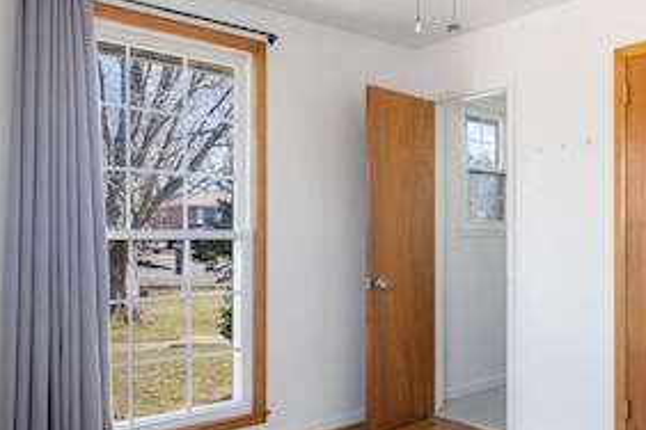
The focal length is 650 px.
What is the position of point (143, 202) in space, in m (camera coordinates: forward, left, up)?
(3.50, 0.91, 0.05)

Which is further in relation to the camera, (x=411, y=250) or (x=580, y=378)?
(x=411, y=250)

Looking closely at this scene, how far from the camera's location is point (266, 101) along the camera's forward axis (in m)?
3.87

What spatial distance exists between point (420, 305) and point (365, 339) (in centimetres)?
45

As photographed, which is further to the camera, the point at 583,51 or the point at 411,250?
the point at 411,250

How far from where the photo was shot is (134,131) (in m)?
3.50

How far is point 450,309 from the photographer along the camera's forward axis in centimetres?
471

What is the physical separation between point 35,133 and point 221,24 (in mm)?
1210

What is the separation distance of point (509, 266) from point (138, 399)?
2.23 metres

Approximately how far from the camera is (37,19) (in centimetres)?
304

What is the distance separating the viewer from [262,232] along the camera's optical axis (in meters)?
3.79

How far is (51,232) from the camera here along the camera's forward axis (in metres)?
2.97

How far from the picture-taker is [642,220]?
10.2ft

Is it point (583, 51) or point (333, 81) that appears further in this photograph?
point (333, 81)

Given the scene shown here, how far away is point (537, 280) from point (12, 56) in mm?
2886

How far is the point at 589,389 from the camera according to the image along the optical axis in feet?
10.9

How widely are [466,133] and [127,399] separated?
308cm

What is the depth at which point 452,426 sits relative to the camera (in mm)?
4043

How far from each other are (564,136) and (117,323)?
2594 mm

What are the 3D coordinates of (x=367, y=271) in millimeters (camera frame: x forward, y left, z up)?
(3960, -292, -354)

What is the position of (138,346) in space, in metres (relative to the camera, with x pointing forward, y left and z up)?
(3.43, 0.93, -0.69)
